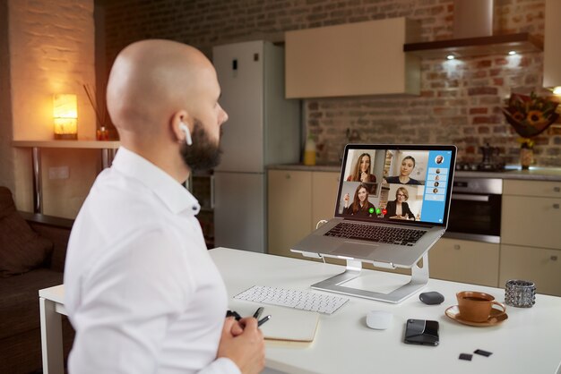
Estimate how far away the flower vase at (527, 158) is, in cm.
408.4
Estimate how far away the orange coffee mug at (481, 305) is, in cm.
150.2
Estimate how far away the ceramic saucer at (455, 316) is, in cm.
153.9
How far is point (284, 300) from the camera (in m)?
1.70
